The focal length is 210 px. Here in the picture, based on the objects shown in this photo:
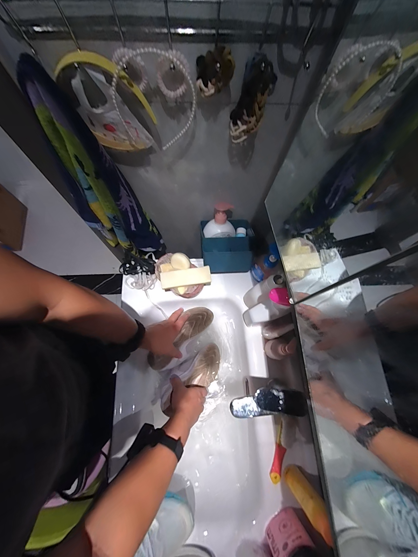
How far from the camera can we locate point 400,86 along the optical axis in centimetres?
40.6

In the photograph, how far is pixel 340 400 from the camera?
0.50m

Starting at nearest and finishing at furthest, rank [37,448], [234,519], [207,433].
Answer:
[37,448] < [234,519] < [207,433]

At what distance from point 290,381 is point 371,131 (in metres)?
0.65

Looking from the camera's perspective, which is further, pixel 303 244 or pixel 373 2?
pixel 303 244

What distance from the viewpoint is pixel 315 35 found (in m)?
0.29

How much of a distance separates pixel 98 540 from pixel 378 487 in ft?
2.04

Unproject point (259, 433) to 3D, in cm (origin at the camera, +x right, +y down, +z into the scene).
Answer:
(14.0, 42.8, 56.5)

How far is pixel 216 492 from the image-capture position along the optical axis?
54.3cm

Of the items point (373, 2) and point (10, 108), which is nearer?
point (373, 2)

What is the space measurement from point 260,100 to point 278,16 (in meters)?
0.08

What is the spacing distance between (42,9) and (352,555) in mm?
1094

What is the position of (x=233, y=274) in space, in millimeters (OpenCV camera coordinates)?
(79, -11, 678)

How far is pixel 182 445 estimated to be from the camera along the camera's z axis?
17.42 inches

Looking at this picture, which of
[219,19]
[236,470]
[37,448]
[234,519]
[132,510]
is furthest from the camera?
[236,470]

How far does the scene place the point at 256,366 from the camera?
0.61 metres

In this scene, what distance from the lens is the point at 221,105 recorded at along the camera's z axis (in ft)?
1.22

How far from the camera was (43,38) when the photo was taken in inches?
11.23

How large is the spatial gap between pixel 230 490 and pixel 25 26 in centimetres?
96.6

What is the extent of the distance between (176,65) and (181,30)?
0.03 meters

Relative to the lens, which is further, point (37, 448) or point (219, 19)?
point (219, 19)

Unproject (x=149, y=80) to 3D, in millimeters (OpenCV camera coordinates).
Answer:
(-91, -299, 319)

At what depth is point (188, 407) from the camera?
19.65 inches
